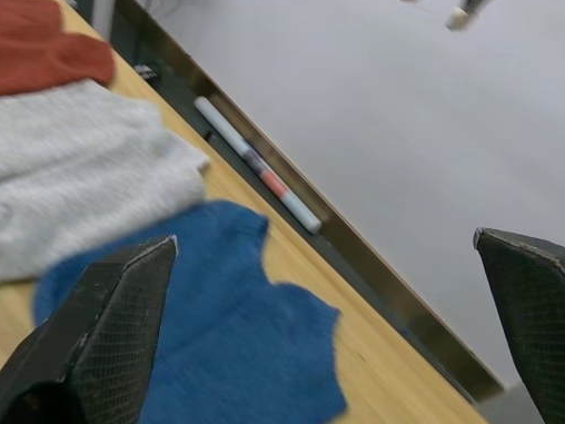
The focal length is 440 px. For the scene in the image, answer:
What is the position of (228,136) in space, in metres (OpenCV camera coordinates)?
(-0.168, -0.237, 1.361)

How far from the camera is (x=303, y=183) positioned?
4.163 ft

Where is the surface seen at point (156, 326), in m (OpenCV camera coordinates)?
(-0.026, 0.024, 0.091)

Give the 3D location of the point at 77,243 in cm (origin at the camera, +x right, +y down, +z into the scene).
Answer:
(-12.9, 2.0, 27.5)

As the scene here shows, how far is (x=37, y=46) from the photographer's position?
0.375m

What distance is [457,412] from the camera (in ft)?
1.056

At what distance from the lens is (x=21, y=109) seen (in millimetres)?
327

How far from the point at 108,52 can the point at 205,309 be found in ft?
0.889

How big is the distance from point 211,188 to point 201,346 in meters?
0.135

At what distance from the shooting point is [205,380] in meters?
0.261

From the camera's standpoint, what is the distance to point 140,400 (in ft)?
0.267

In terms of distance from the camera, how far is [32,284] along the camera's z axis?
258 mm

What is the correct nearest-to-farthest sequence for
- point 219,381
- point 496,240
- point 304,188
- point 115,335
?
point 115,335 → point 496,240 → point 219,381 → point 304,188

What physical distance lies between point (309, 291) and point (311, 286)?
0.51 inches

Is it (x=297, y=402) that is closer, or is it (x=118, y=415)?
(x=118, y=415)

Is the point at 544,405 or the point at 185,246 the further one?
the point at 185,246

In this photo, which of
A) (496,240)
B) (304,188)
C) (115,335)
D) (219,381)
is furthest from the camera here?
(304,188)

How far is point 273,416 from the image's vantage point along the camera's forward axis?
0.865 ft

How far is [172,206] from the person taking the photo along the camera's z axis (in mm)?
322

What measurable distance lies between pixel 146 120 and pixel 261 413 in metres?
0.248

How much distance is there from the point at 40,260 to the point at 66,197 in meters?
0.048

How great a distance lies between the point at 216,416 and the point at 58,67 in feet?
1.007

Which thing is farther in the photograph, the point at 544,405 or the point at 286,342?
the point at 286,342
